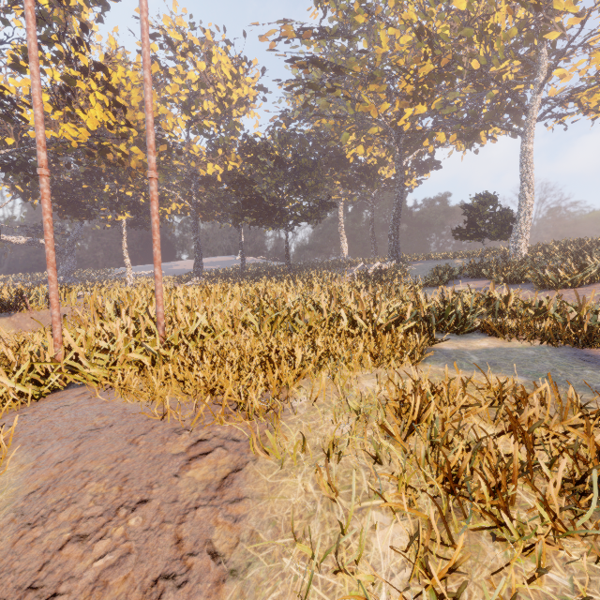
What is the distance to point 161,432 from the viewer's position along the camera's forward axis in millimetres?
3844

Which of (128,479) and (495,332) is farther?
(495,332)

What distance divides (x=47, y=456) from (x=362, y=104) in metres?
34.3

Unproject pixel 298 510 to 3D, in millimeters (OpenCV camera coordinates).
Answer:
(-12, 1757, 2504)

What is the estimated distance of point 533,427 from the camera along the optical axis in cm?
257

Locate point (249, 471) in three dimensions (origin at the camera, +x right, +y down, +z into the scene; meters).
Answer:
(-0.51, 1.73, 3.03)

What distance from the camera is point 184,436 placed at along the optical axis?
3725 mm

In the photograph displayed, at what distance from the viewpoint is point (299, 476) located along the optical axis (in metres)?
2.84

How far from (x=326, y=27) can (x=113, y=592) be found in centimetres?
3287

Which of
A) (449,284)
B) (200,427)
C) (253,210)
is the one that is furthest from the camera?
(253,210)

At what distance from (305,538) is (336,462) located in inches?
31.5

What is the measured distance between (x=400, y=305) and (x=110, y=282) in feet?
175

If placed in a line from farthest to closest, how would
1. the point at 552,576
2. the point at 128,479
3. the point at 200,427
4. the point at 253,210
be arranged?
the point at 253,210, the point at 200,427, the point at 128,479, the point at 552,576

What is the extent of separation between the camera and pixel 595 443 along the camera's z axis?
8.24 ft

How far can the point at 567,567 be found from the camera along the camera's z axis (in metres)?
1.82

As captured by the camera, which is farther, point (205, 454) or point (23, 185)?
point (23, 185)

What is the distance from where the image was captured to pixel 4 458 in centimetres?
393

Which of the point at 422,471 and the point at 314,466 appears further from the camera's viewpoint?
the point at 314,466

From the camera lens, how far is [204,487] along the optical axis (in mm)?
2922

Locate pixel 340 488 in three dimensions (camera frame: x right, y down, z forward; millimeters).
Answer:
(356, 1650, 2621)

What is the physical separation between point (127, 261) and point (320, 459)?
5372 cm

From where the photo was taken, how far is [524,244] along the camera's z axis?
80.3 ft

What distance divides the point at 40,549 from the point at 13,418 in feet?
12.4
